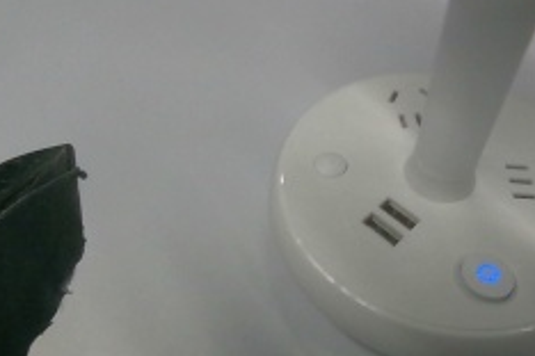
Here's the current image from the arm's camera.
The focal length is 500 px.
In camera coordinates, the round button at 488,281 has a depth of 15 cm.
